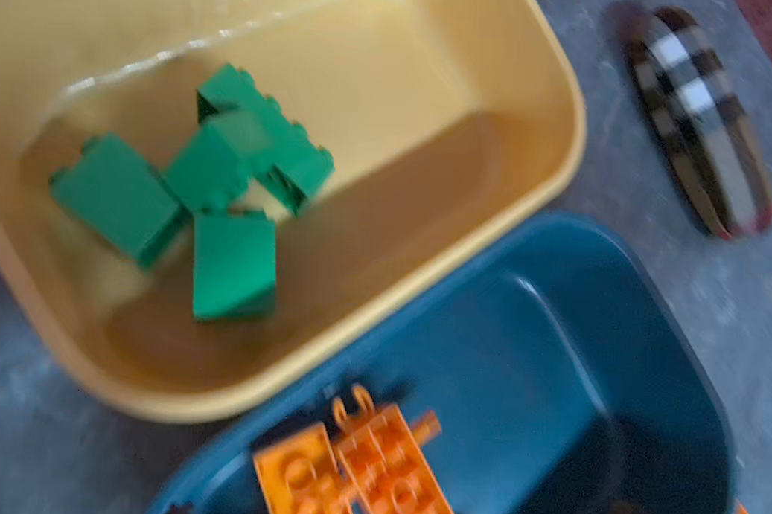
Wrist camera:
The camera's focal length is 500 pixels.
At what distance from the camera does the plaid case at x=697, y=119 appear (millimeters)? 326
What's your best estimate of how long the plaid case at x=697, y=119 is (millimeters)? 154
